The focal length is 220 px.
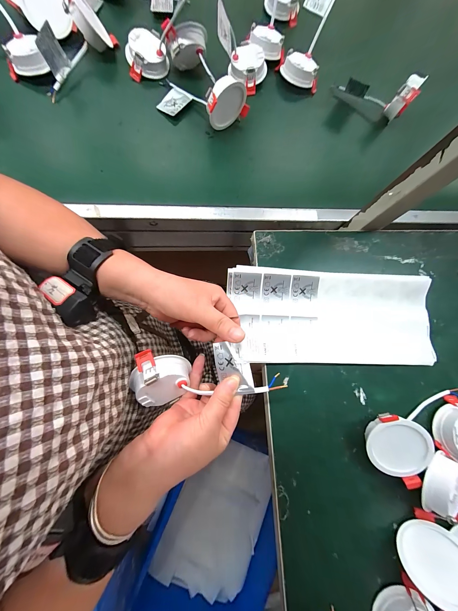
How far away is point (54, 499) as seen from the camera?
14.1 cm

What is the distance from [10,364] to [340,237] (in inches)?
15.96

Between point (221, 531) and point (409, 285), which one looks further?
point (221, 531)

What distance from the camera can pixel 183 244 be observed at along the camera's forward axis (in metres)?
0.452

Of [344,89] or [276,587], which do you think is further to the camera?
[276,587]

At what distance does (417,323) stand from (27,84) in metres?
0.732

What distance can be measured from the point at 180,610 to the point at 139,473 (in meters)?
1.052

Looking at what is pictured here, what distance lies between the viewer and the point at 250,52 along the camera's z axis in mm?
409

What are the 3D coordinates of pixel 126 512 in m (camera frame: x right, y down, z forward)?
(-0.085, 0.172, 0.183)

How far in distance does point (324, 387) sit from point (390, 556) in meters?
0.214

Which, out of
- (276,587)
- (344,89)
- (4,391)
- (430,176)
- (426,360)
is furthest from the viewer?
(276,587)

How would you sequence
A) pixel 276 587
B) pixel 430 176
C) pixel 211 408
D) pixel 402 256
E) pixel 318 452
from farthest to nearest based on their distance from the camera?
pixel 276 587
pixel 402 256
pixel 318 452
pixel 430 176
pixel 211 408

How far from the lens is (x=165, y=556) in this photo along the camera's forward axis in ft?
2.686

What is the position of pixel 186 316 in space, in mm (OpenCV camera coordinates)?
(-44, 12, 229)

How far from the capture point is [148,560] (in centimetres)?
75.3

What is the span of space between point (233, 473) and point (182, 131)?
1.116 meters

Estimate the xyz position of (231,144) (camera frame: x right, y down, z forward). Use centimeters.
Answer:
(0.4, -28.5, 39.2)

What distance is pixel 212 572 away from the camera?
82.3 cm

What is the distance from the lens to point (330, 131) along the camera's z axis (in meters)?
0.433

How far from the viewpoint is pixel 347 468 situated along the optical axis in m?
0.286

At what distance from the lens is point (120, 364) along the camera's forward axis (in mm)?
226

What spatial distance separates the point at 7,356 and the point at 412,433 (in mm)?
398

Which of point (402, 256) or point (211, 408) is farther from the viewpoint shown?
point (402, 256)
